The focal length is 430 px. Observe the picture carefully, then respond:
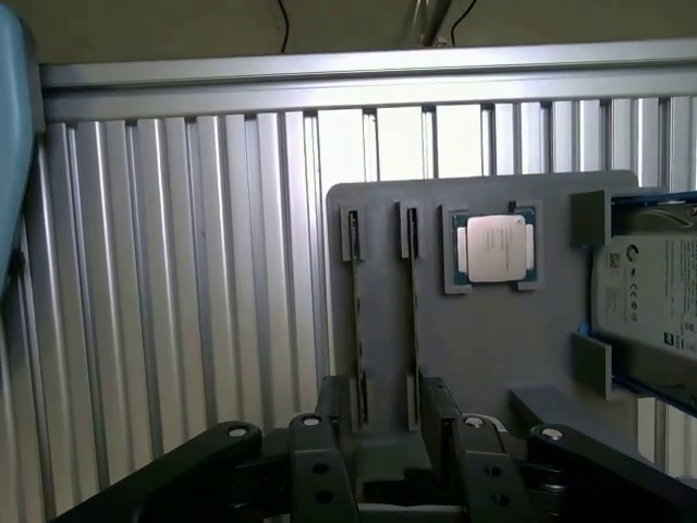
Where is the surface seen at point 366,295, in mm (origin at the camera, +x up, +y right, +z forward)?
(-19, 13, 286)

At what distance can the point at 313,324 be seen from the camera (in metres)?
0.295

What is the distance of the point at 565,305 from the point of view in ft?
0.943

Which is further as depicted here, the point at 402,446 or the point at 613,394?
the point at 402,446

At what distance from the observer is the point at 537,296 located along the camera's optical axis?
0.287 meters

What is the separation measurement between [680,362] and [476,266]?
11.4cm

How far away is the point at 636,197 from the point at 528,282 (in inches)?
3.01

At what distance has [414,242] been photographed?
267mm

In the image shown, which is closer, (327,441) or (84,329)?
(327,441)

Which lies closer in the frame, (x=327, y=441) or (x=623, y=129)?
(x=327, y=441)

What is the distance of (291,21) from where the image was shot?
3.585 feet

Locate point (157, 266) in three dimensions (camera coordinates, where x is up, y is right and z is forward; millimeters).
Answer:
(0, -130, 291)

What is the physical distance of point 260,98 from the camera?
0.933 ft

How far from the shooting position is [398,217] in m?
0.282

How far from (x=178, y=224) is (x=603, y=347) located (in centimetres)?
28.0

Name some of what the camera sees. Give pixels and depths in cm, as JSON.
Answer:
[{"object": "ram", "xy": [413, 315], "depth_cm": 28.1}, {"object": "ribbed aluminium slat table", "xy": [163, 272], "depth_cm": 29.2}, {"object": "square silver processor chip", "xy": [497, 244], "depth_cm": 27.0}, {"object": "grey plastic holder block", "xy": [490, 349], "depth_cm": 28.9}]

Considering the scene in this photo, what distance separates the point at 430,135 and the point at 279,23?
0.998m

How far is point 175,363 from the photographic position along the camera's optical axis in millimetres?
295
